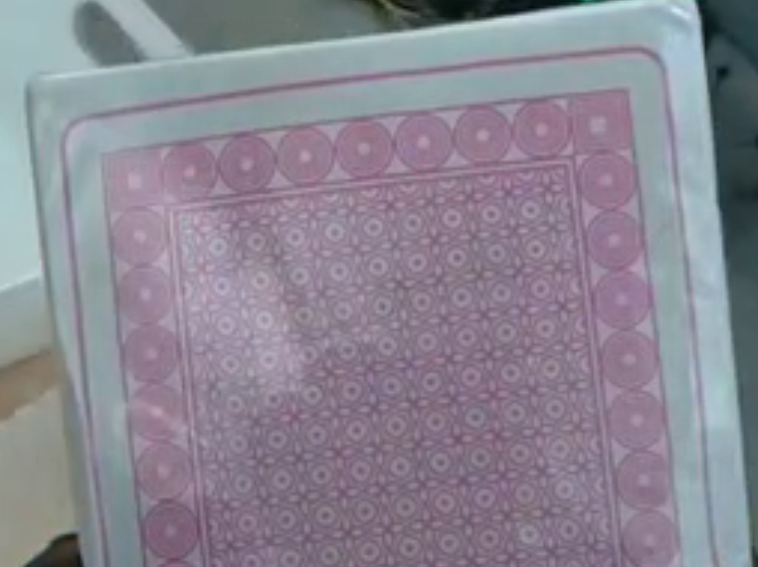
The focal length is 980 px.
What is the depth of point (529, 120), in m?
0.093
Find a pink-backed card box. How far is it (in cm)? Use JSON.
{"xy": [398, 446], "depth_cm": 9.3}
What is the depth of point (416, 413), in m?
0.093
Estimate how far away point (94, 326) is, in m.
0.093
